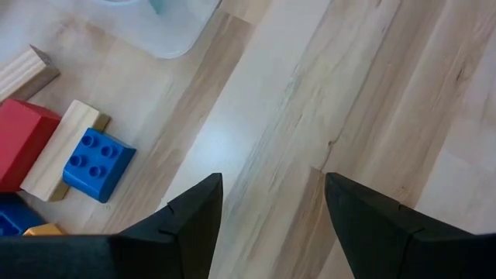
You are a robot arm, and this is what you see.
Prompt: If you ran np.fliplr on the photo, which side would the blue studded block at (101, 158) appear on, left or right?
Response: Right

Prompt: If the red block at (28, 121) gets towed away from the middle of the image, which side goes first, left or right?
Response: Left

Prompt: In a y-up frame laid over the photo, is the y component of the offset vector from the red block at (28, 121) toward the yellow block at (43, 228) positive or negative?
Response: Negative

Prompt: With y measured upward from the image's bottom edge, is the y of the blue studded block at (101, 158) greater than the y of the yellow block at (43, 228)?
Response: Yes

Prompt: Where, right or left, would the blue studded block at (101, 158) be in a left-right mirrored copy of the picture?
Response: Right

